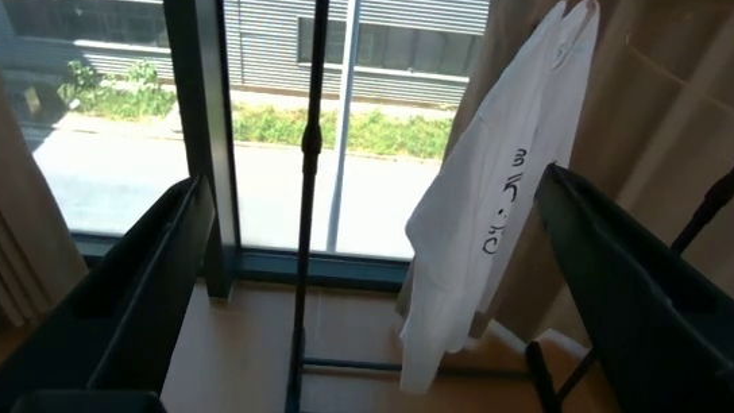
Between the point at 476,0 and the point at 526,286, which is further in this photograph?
the point at 526,286

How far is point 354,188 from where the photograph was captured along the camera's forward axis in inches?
58.05

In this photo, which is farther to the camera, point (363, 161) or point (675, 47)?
point (363, 161)

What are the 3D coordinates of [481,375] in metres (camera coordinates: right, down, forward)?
(0.348, 0.520, 1.376)

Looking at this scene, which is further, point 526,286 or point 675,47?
point 526,286

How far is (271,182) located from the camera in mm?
1432

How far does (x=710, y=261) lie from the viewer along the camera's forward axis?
1.242 m

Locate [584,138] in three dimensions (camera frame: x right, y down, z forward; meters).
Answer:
(0.493, -0.156, 1.024)

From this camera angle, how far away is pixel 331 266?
5.168ft

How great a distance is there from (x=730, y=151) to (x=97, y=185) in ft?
5.681

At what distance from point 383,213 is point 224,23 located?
0.793 meters

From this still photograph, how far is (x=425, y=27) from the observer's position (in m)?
1.081

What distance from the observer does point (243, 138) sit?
4.333ft

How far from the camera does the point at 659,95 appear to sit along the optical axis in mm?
946

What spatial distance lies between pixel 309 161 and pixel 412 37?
0.546 metres

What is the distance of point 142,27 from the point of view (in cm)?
105.3

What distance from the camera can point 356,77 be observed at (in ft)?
3.947

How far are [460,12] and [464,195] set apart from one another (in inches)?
24.28

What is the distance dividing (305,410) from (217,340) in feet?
1.118

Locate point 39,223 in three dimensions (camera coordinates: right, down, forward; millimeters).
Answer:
(-871, 45, 1121)

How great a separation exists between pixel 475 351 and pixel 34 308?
54.24 inches
